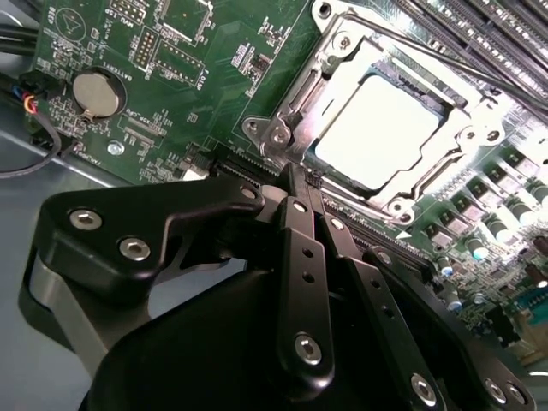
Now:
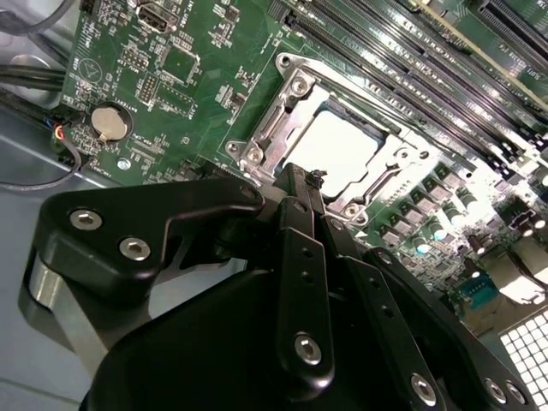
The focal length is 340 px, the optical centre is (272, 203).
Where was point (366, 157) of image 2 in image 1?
[421, 138]
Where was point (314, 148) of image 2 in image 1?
[355, 126]
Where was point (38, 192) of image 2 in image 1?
[6, 181]
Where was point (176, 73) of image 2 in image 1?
[182, 27]
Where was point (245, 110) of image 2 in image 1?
[269, 76]
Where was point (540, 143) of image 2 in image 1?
out of view
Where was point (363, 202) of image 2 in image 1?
[411, 196]
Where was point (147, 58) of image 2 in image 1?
[144, 7]
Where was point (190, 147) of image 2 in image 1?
[198, 127]
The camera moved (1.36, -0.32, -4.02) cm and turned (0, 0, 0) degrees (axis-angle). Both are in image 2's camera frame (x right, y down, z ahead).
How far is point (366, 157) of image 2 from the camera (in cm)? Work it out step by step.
In image 1: (421, 138)
Lens distortion: small
With the camera's turn undone = (421, 138) rotated by (0, 0, 0) degrees = (421, 138)
Disparity in x = 421 - 366 = 55 px
Pixels from centre = 421 - 272 = 149 px
Depth = (focal length · move right - pixels from centre · move ahead) / disparity = (340 · 1.36 - 149 · (-4.02)) / 55 = (462.4 - (-598.98)) / 55 = 1061.38 / 55 = 19.3 cm
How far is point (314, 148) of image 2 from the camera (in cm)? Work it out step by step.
In image 1: (355, 126)
Lens distortion: small
With the camera's turn undone = (355, 126) rotated by (0, 0, 0) degrees = (355, 126)
Disparity in x = 355 - 314 = 41 px
Pixels from centre = 355 - 272 = 83 px
Depth = (focal length · move right - pixels from centre · move ahead) / disparity = (340 · 1.36 - 83 · (-4.02)) / 41 = (462.4 - (-333.66)) / 41 = 796.06 / 41 = 19.4 cm
